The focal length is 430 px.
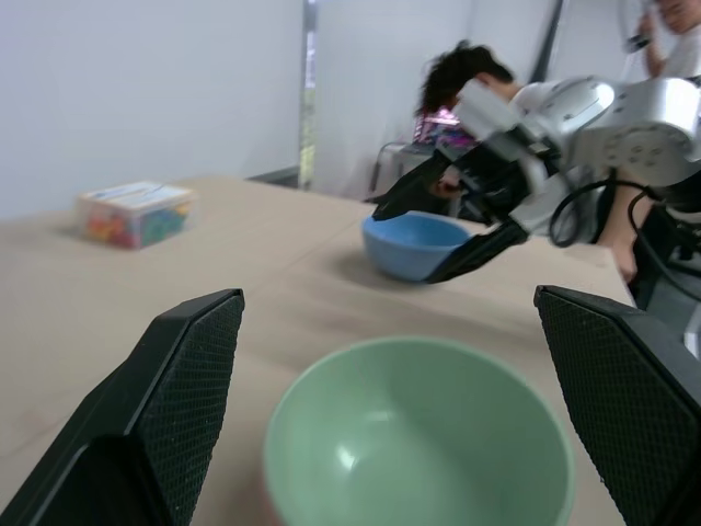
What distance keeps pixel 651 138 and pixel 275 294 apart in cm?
35.0

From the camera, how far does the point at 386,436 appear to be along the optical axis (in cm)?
26.3

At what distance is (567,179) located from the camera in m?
0.326

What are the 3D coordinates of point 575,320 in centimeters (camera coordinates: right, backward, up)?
(4.5, -8.6, -1.1)

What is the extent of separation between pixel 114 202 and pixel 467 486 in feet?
1.697

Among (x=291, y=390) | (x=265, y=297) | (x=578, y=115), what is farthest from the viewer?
(x=265, y=297)

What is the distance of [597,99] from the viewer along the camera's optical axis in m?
0.310

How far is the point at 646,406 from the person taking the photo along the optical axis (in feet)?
0.211

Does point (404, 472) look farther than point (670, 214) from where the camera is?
No

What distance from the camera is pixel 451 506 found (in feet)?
0.738

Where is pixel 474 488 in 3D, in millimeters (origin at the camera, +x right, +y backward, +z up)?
(66, -231, -120)

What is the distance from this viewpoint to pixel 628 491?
2.69 inches

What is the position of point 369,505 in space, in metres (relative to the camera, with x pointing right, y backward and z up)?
(0.010, -0.225, -0.126)

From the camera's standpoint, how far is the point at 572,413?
0.087m

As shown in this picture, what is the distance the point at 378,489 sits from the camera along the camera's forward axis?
23.4cm

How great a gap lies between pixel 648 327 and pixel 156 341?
0.266 ft

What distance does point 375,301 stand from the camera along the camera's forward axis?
0.453 metres

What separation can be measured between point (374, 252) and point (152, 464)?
0.447 meters

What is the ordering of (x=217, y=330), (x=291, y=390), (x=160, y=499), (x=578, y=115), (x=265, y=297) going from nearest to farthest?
(x=160, y=499), (x=217, y=330), (x=291, y=390), (x=578, y=115), (x=265, y=297)

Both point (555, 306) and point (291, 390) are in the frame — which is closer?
point (555, 306)

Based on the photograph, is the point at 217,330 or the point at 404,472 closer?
the point at 217,330

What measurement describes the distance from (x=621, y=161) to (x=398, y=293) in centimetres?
24.3

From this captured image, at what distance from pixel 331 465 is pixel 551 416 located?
117mm
